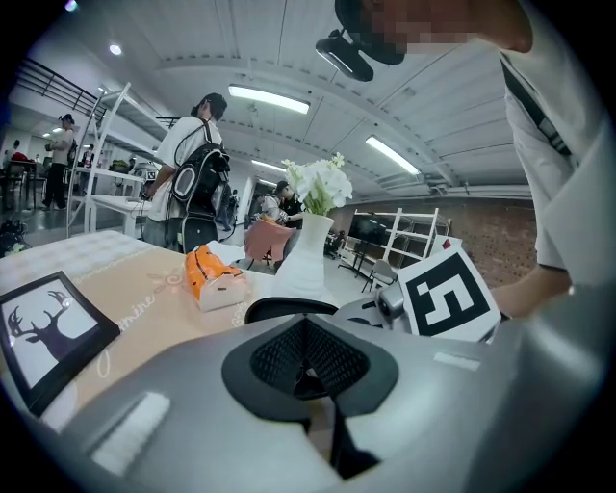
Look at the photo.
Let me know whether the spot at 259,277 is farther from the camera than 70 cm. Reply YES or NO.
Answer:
NO.
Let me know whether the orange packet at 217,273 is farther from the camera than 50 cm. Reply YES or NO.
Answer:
NO.
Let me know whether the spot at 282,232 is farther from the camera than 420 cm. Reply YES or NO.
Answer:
NO.
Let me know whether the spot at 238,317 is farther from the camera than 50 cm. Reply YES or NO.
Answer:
NO.
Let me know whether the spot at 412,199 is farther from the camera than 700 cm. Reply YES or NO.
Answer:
NO.
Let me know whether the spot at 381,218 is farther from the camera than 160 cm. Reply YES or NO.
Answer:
YES.
